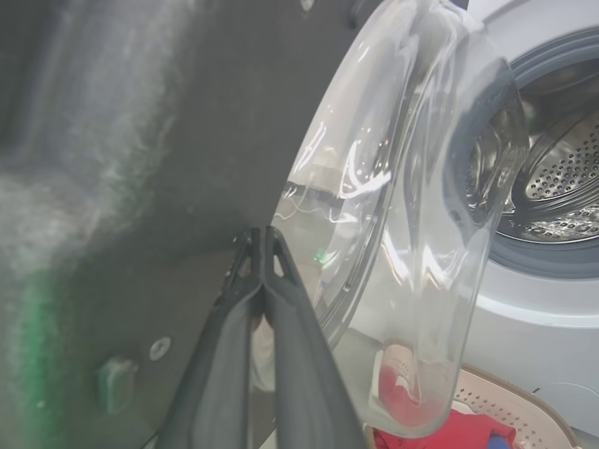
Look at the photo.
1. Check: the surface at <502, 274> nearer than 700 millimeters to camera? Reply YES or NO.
YES
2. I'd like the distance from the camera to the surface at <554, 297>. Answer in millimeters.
497 millimeters
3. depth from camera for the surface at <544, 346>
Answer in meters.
0.524 meters
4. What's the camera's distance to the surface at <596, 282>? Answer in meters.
0.462 meters
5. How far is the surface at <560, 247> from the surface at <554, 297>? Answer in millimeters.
81 millimeters
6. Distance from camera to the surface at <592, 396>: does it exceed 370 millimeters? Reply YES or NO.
YES
